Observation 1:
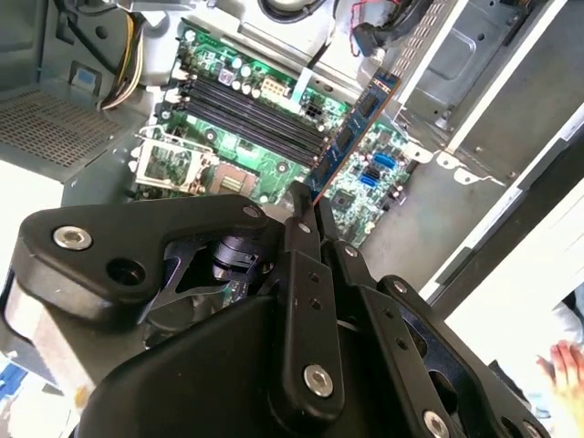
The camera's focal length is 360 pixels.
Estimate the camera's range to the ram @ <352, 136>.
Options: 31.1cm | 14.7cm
14.7cm
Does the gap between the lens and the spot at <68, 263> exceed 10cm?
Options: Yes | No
No
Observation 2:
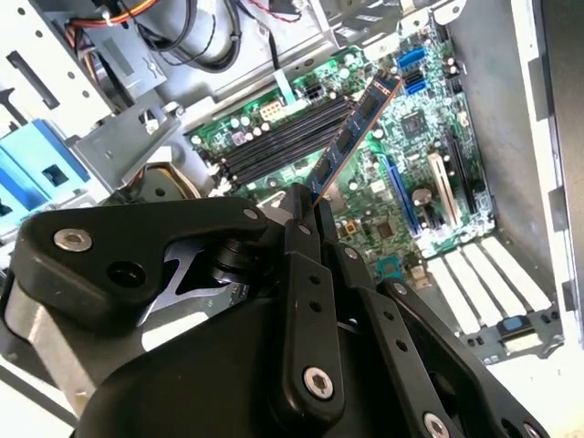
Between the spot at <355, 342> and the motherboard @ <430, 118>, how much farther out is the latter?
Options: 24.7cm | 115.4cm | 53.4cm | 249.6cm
24.7cm
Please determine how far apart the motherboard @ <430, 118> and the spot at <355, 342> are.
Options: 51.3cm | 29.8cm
29.8cm
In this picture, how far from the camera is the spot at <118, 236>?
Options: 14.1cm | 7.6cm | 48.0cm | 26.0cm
7.6cm
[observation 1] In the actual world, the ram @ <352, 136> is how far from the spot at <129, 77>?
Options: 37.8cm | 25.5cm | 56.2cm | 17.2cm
25.5cm
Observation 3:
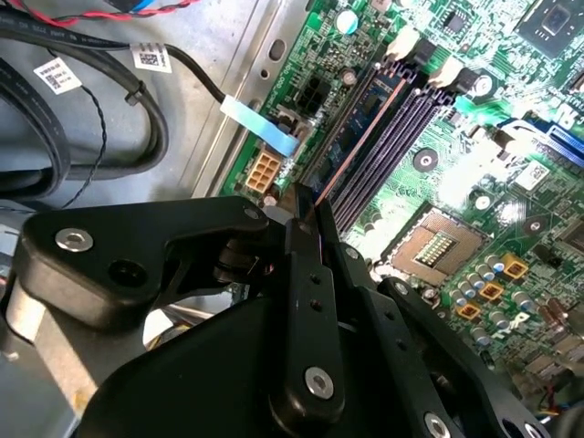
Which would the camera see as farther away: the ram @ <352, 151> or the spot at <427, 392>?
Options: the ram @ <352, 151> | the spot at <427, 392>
the ram @ <352, 151>
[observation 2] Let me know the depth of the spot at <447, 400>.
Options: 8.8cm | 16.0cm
8.8cm
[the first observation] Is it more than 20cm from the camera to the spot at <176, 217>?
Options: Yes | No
No
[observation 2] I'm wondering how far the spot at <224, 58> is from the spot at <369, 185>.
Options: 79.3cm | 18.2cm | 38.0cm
18.2cm
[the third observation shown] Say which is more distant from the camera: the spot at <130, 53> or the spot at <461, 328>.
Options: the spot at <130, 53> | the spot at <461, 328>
the spot at <461, 328>
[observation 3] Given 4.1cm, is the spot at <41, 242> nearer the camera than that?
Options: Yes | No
No
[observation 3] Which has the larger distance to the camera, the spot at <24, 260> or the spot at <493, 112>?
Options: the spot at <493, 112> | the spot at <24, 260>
the spot at <493, 112>
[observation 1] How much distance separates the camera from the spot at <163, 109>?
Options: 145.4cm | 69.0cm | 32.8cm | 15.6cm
32.8cm
